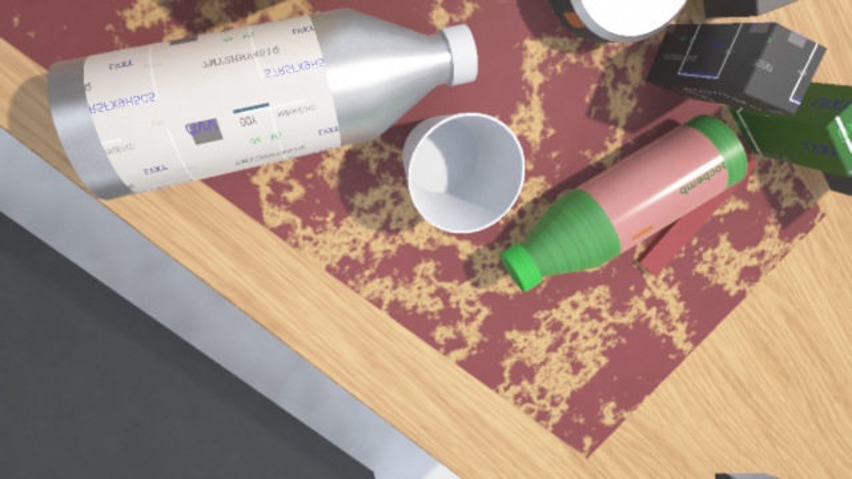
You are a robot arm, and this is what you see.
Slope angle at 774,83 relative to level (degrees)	0
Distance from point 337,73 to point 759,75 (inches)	9
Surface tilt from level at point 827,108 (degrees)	90
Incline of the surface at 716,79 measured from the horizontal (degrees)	90
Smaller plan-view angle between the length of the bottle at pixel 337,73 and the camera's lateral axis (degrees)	10
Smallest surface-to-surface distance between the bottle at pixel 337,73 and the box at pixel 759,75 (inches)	5
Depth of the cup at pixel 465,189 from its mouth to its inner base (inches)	2
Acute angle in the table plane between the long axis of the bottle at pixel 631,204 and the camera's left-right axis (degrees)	28
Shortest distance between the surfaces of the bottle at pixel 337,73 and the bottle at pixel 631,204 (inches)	4
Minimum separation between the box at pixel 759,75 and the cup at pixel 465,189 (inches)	4
